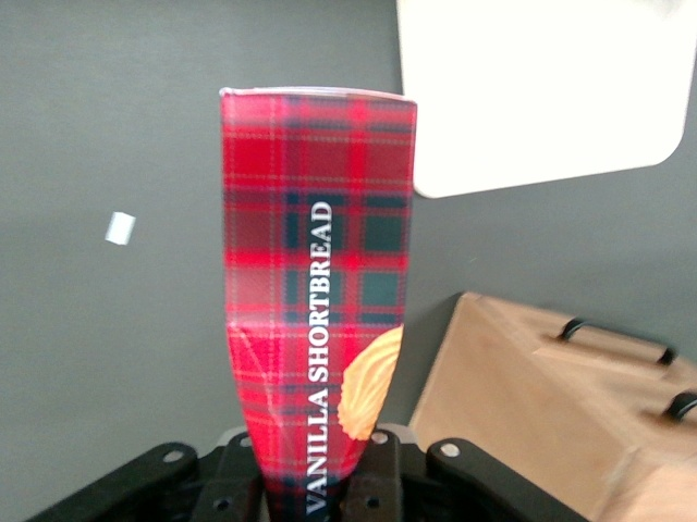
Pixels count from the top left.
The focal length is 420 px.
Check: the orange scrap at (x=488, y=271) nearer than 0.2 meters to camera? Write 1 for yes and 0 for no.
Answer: no orange scrap in view
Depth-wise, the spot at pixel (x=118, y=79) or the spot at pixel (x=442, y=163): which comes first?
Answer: the spot at pixel (x=118, y=79)
